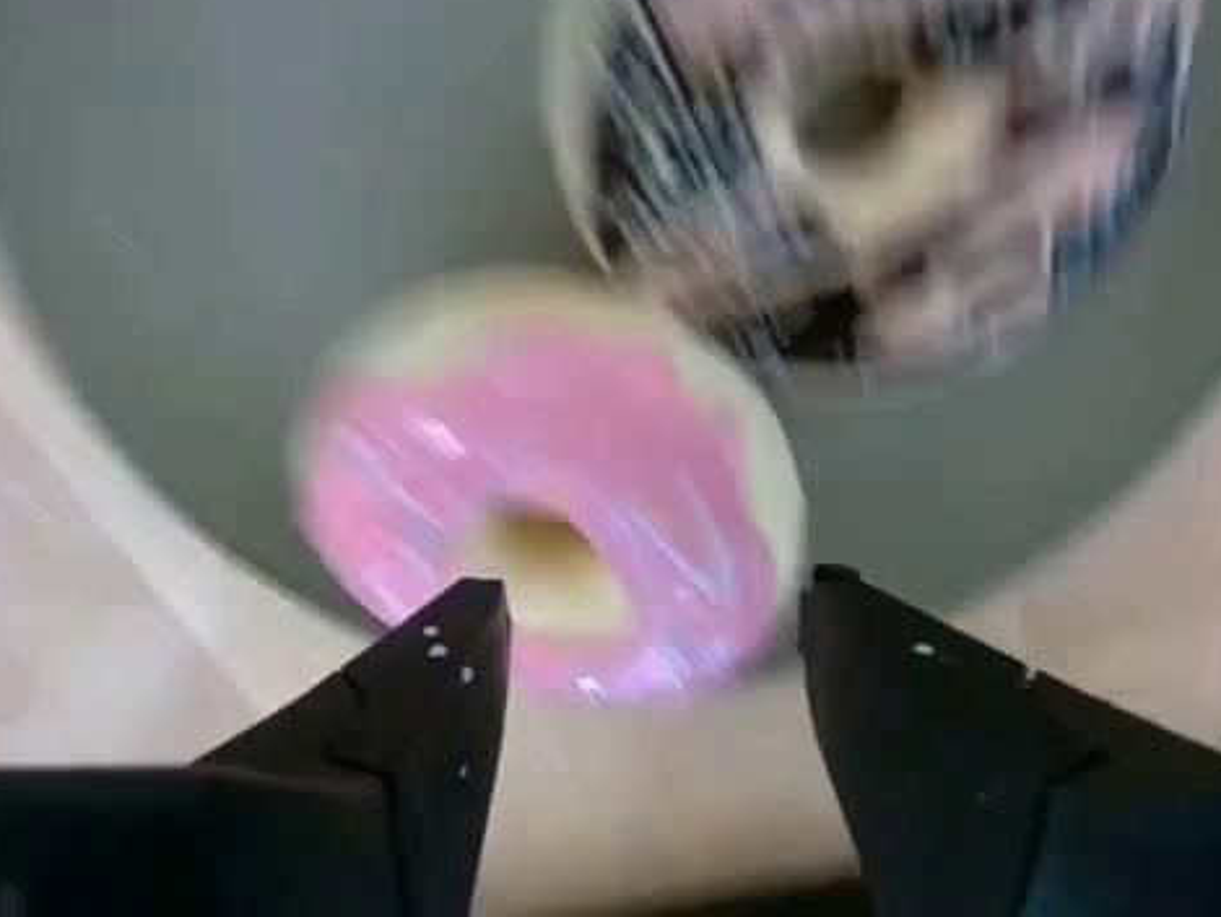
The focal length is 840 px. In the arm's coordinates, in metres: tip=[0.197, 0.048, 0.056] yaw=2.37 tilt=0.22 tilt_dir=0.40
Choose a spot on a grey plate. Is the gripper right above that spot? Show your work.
Grey plate: pixel (206, 216)
Going straight down, the gripper lands at: (657, 506)
Error right in the image ~ -0.077 m
Error up in the image ~ 0.033 m
Image right, in the arm's axes = (cos(yaw), sin(yaw)) = (cos(2.37), sin(2.37)) = (-0.717, 0.697)
Image up, in the arm's axes = (-sin(yaw), cos(yaw)) = (-0.697, -0.717)
Move = error right * image right + error up * image up = -0.077 * (-0.717, 0.697) + 0.033 * (-0.697, -0.717) = (0.032, -0.077) m
Goal = tip + move = (0.197, 0.048) + (0.032, -0.077) = (0.229, -0.029) m
Length of the move = sqrt(0.032**2 + (-0.077)**2) = 0.083 m
Lined up (within 0.02 m)? 0.083 >= 0.02, so no
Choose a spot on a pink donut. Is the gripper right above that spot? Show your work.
Pink donut: pixel (546, 489)
Going straight down, the gripper lands at: (657, 506)
Error right in the image ~ -0.017 m
Error up in the image ~ 0.002 m
Image right, in the arm's axes = (cos(yaw), sin(yaw)) = (cos(2.37), sin(2.37)) = (-0.717, 0.697)
Image up, in the arm's axes = (-sin(yaw), cos(yaw)) = (-0.697, -0.717)
Move = error right * image right + error up * image up = -0.017 * (-0.717, 0.697) + 0.002 * (-0.697, -0.717) = (0.011, -0.013) m
Goal = tip + move = (0.197, 0.048) + (0.011, -0.013) = (0.208, 0.035) m
Length of the move = sqrt(0.011**2 + (-0.013)**2) = 0.017 m
Lined up (within 0.02 m)? 0.017 < 0.02, so yes
